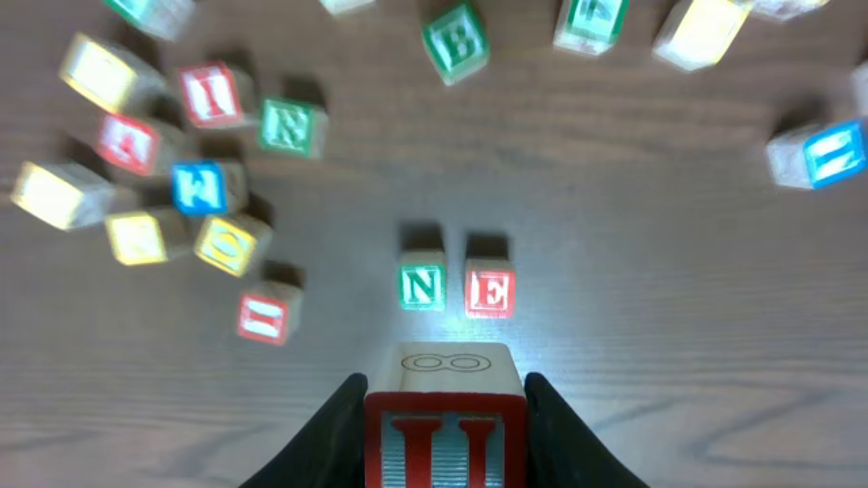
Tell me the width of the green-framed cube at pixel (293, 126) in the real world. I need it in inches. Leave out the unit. 1.4
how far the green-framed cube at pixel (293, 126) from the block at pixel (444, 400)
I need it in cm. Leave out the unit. 22.1
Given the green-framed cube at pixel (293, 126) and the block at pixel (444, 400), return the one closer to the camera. block
